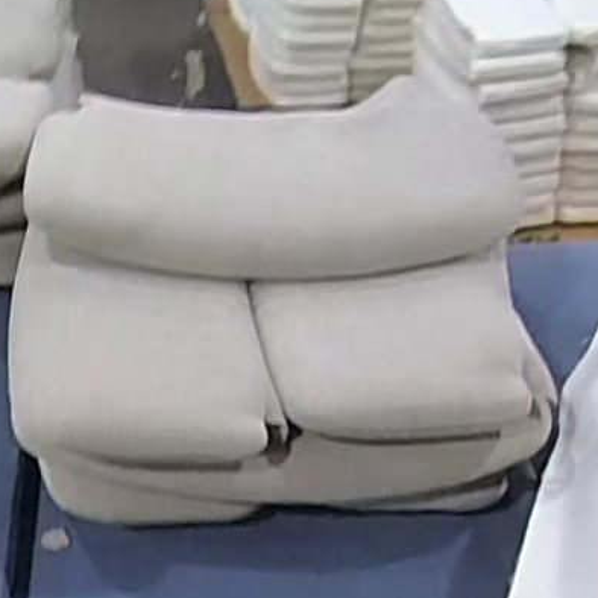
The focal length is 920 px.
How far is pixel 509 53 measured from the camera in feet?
6.636

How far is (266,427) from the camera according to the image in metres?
0.700

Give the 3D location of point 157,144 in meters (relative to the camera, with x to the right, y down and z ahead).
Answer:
(-0.137, -0.145, 0.886)

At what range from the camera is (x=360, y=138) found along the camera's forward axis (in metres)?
0.876

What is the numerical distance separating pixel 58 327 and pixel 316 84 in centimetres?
210.5

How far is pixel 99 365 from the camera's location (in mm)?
717

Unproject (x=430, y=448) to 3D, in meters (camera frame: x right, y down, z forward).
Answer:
(0.101, 0.119, 0.733)

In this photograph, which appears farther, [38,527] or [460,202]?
[460,202]

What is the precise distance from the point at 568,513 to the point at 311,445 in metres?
0.192

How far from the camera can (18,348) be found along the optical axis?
2.324 feet

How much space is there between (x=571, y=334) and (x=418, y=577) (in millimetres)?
322

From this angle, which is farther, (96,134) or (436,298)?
(96,134)

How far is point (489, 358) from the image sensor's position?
2.430 ft

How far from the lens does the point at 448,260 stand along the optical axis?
84.5cm

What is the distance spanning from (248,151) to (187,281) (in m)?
0.148

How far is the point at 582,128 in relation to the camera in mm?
2156

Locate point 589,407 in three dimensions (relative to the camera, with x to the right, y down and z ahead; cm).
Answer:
(22.9, 9.0, 77.4)

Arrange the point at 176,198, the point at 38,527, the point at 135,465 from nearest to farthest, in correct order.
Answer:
the point at 135,465 < the point at 38,527 < the point at 176,198

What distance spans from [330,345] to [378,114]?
0.261 metres

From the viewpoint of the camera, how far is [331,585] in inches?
29.96

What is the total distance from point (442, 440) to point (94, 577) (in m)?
0.311

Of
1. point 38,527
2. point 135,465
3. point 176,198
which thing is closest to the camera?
point 135,465

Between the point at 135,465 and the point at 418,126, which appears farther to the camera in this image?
the point at 418,126
